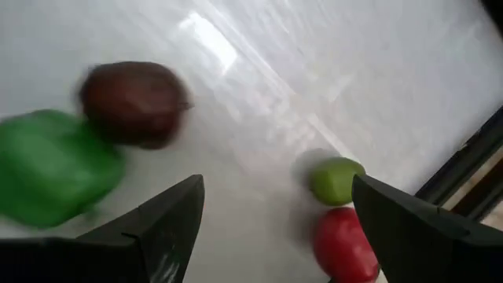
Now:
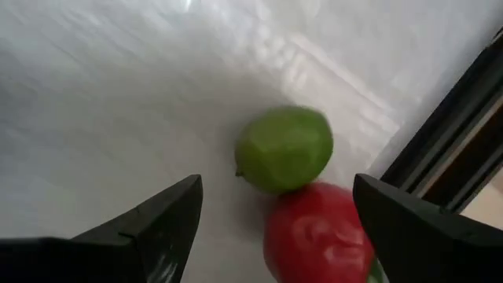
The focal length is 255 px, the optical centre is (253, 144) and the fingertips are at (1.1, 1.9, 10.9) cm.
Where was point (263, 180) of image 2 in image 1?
[326, 194]
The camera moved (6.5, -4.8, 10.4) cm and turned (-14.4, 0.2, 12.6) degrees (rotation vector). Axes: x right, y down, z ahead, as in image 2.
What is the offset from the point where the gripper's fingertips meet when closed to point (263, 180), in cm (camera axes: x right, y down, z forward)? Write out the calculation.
Same point in image 1: (326, 194)
Lens distortion: small
Without the rotation = (326, 194) rotated by (14.4, -0.2, -12.6) degrees = (326, 113)
Disparity in y = 113 - 180 = -67 px
Pixels from centre = 113 - 144 = -31 px
Depth = (focal length * move down - pixels from centre * move ahead) / disparity = (255 * (-4.8) - (-31) * 10.4) / (-67) = (-1224 - (-322.4)) / (-67) = -901.6 / (-67) = 13.5 cm
Right of the camera = (x - centre x) * depth / focal length = (263 - 253) * 13.5 / 255 = 0.5 cm
Down from the camera = (y - centre y) * depth / focal length = (180 - 144) * 13.5 / 255 = 1.9 cm
Offset = (right, down, depth) - fingertips = (0.5, 1.9, 13.5) - (1.1, 1.9, 10.9) = (-0.6, 0.0, 2.6) cm
Between the fingers? no
